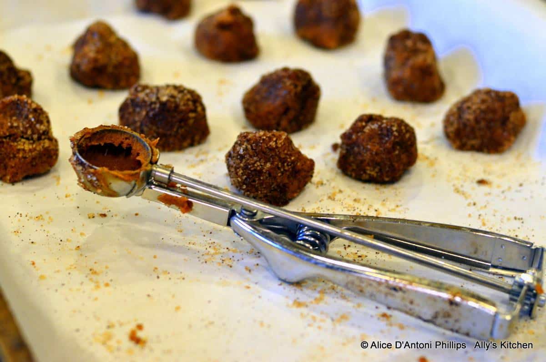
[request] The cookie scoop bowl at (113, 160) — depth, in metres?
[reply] 0.352 metres.
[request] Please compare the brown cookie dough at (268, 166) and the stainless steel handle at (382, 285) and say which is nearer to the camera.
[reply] The stainless steel handle.
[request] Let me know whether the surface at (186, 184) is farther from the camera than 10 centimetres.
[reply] Yes.
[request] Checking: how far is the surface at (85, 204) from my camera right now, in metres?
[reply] 0.374 metres.
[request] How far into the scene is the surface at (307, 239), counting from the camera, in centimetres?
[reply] 33.9 centimetres.
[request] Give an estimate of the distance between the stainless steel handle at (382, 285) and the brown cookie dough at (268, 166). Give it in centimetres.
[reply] 8.5 centimetres.
